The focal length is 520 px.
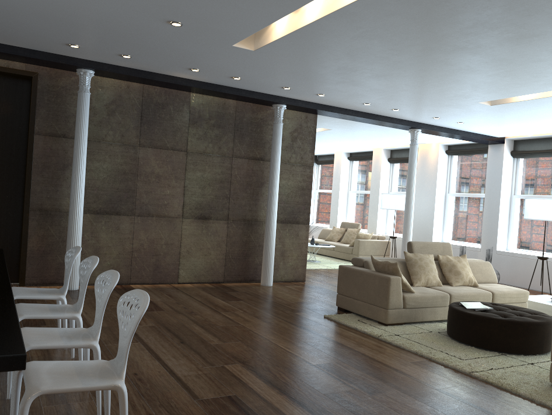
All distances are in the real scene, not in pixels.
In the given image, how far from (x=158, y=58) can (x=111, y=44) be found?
0.63m

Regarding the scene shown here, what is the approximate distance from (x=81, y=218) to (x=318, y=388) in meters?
4.38

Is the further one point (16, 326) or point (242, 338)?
point (242, 338)

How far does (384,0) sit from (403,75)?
2307 mm

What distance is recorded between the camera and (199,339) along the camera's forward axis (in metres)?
4.90

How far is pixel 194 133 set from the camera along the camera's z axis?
7.88 meters

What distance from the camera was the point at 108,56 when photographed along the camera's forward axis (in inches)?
255

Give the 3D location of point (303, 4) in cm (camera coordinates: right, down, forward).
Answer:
(23, -168, 431)

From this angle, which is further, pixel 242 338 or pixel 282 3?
pixel 242 338

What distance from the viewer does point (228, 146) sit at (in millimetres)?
8160

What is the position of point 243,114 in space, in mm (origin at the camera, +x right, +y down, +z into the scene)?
(-525, -1483, 8257)

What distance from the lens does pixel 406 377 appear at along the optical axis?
165 inches

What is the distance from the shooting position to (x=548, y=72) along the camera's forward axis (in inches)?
226

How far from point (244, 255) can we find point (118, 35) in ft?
13.2

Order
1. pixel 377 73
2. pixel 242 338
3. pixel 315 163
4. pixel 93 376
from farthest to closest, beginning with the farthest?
pixel 315 163 → pixel 377 73 → pixel 242 338 → pixel 93 376

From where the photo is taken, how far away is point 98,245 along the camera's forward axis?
7278 millimetres

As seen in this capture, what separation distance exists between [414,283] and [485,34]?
10.4 feet

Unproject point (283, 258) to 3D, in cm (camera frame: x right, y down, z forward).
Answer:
(13, 85, 874)

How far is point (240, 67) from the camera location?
21.3 ft

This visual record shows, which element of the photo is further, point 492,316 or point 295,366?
point 492,316

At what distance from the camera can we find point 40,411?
3.10 meters

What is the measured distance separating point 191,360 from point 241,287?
12.2ft

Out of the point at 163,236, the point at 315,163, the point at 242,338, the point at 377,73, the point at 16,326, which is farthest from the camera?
the point at 315,163
